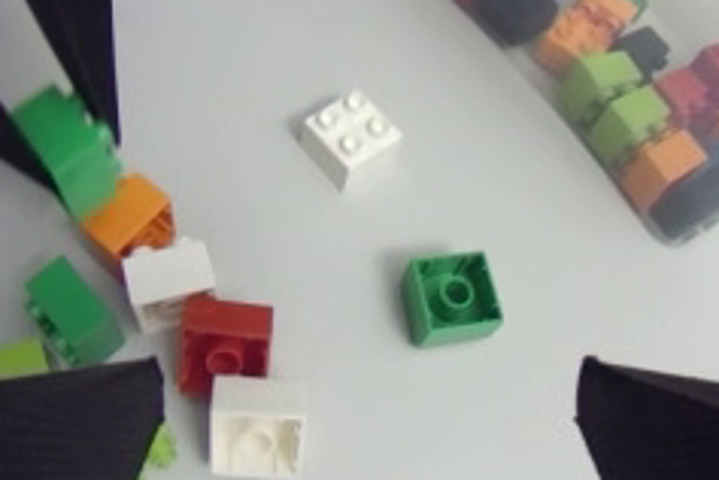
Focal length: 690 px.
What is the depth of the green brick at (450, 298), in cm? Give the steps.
Actual span ~ 3.8 cm
Edges: (403, 305), (493, 292)
Span in pixels = sqrt((493 - 403)**2 + (305 - 292)**2) = 91 px
Distance from the camera = focal length * actual span / span in pixels = 690 * 3.8 / 91 = 28.8 cm
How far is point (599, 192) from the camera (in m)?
0.335
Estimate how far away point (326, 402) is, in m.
0.257
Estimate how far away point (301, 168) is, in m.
0.308
